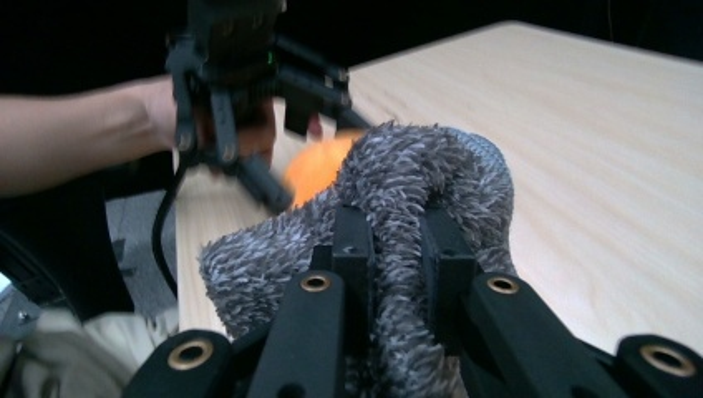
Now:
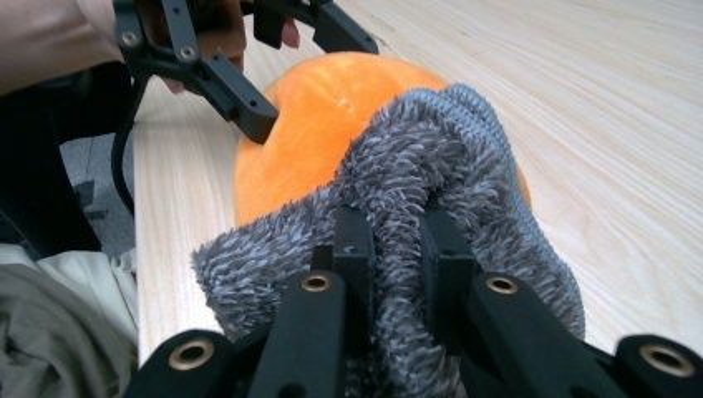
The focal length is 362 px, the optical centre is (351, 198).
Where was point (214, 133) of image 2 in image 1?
[247, 207]
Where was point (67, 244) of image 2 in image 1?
[106, 307]
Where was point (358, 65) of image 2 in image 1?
hidden
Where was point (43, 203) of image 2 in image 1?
[90, 269]
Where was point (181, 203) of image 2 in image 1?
hidden
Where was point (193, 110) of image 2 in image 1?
[228, 185]
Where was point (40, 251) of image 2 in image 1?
[82, 314]
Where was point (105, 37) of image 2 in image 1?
[162, 132]
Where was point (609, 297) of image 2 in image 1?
hidden
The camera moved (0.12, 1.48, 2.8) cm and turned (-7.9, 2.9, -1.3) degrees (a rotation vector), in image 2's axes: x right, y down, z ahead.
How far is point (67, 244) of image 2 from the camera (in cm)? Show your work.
In image 1: (106, 307)
Lens distortion: small
Corrected for the turn = (106, 307) rotated by (7.9, -2.9, 1.3) degrees = (85, 252)
Parallax in x = 85 - 67 = 18 px
Pixels from centre = 85 - 351 = -266 px
Depth = (focal length * move right - pixels from centre * move ahead) / parallax = (362 * 0.12 - (-266) * 2.8) / 18 = (43.44 - (-744.8)) / 18 = 788.24 / 18 = 43.8 cm
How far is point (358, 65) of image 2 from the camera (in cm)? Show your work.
In image 1: hidden, so can't triangulate
Estimated depth ~ 14.1 cm
